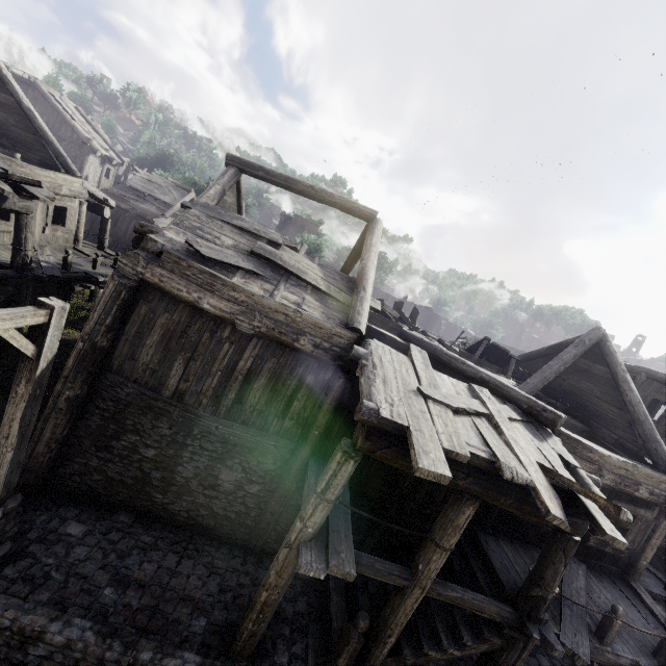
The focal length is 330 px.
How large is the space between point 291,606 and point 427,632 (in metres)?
2.85

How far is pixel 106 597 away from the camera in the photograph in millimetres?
6000

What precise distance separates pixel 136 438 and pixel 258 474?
2.78m

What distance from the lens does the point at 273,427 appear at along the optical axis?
755 cm

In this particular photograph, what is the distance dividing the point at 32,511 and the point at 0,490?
6.88ft

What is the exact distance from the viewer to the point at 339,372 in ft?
23.9

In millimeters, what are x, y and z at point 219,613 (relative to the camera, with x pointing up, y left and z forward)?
(-5491, 2231, 6520)

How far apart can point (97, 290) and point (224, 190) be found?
12877 mm

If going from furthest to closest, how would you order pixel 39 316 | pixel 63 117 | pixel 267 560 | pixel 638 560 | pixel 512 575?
pixel 63 117 → pixel 638 560 → pixel 267 560 → pixel 512 575 → pixel 39 316

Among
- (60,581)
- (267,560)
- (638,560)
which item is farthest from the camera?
(638,560)

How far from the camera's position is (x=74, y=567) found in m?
6.24

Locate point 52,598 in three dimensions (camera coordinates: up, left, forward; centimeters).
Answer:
(-452, 477, 566)

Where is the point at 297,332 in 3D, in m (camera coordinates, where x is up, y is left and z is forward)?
(0.01, 0.76, 7.06)

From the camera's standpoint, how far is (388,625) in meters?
5.97

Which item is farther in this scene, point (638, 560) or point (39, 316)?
point (638, 560)

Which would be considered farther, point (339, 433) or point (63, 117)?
point (63, 117)

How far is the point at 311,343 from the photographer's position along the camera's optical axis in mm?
7066

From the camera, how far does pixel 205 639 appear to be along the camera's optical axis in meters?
6.02

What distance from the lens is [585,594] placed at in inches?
297

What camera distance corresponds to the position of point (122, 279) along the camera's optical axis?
6.54 meters

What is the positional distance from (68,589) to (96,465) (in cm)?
227

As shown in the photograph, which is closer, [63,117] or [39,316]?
[39,316]

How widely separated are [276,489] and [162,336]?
4317 millimetres
